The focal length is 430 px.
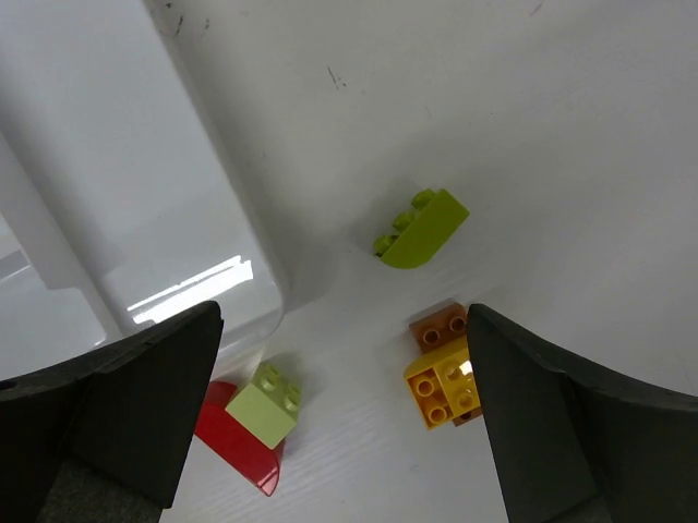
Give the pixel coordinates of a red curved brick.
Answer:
(242, 459)

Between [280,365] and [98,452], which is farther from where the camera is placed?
[280,365]

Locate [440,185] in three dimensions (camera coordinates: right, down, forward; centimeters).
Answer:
(4.6, -4.1, 24.1)

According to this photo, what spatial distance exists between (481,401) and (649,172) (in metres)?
0.203

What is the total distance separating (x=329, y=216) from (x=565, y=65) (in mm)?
160

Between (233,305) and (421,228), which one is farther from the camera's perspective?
(233,305)

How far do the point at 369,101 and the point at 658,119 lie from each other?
6.73 inches

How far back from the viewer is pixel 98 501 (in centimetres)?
8.3

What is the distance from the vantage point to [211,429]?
20.9cm

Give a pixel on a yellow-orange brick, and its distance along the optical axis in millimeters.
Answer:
[438, 376], 218 millimeters

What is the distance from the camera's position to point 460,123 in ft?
0.786

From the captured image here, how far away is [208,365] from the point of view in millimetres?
139

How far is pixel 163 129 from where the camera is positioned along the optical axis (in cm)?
22.6

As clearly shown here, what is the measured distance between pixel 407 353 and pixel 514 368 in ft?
0.474

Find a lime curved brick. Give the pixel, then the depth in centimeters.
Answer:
(424, 229), 21.2 centimeters

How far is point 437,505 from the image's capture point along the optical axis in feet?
0.830

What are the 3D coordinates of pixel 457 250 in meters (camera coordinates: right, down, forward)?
(0.056, -0.005, 0.244)

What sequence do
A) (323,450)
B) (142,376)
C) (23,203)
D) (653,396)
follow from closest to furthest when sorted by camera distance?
(653,396)
(142,376)
(23,203)
(323,450)

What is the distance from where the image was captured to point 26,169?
0.220 m

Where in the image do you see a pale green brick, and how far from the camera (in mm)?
(264, 406), 210 mm

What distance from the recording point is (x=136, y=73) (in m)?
0.223
